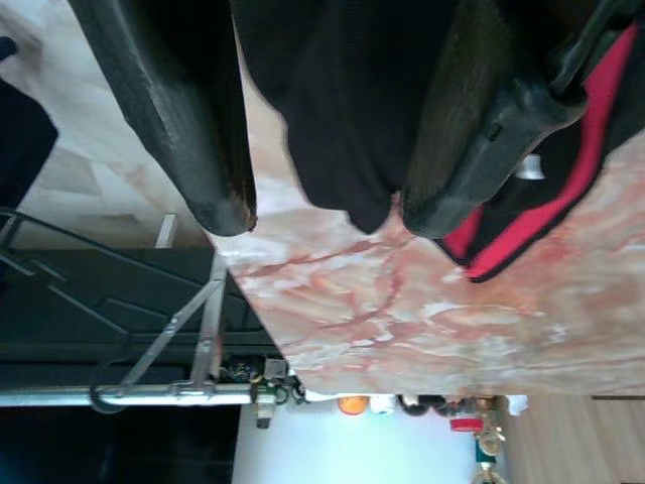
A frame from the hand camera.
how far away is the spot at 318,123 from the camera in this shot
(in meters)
I'd estimate 0.165 m.
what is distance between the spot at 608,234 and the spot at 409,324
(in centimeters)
Estimated: 19.4 cm.
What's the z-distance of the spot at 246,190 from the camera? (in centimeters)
Estimated at 8.9 cm.
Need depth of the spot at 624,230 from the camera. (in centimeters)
It's roughly 23.4 cm from the lens.
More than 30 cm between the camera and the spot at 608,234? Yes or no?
no
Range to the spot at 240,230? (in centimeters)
It's 9.4 cm away.
